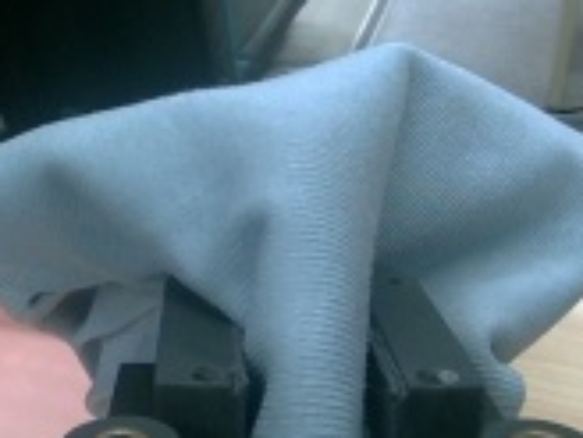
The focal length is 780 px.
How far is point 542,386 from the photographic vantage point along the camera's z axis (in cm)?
36.4

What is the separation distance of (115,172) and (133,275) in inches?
0.53

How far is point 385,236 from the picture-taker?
0.326 ft

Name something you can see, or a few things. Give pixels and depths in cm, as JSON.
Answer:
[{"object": "cloth", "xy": [325, 204], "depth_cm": 8.6}]

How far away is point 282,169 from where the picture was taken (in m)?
0.088

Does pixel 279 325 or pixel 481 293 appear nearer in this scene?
pixel 279 325

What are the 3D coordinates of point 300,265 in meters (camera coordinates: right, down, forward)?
(0.001, 0.005, 0.084)

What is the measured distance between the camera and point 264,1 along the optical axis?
1.767 meters

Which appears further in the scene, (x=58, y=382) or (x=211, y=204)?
(x=58, y=382)

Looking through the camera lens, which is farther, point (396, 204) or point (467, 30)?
point (467, 30)

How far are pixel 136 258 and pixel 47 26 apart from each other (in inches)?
59.98

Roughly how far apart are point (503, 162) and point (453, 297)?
0.061 feet

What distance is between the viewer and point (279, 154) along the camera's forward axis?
3.50 inches

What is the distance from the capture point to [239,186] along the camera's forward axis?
90mm

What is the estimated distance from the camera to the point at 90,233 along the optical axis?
9.6cm

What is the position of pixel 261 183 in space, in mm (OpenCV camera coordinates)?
(-4, -4, 88)

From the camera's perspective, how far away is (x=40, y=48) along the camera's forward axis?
1.536 metres

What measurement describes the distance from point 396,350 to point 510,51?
72.78 inches
